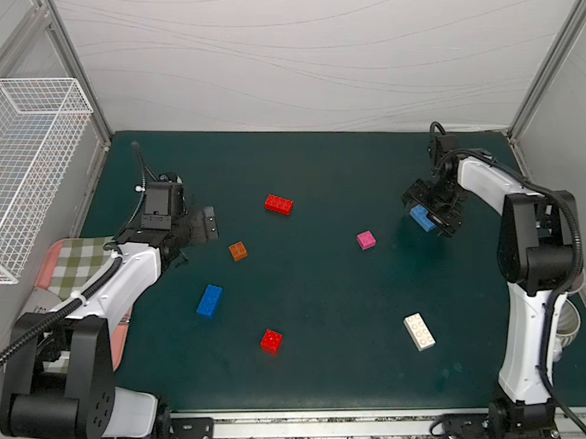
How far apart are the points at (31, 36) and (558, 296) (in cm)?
103.7
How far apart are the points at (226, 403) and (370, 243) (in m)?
0.445
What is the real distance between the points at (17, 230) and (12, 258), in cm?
4.0
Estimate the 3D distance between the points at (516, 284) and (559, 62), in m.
0.707
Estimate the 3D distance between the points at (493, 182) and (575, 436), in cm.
45.7
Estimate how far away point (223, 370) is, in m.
0.832
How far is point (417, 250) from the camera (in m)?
1.025
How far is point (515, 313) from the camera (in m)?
0.639
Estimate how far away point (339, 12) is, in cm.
99.7
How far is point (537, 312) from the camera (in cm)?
61.1
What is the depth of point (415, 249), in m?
1.041
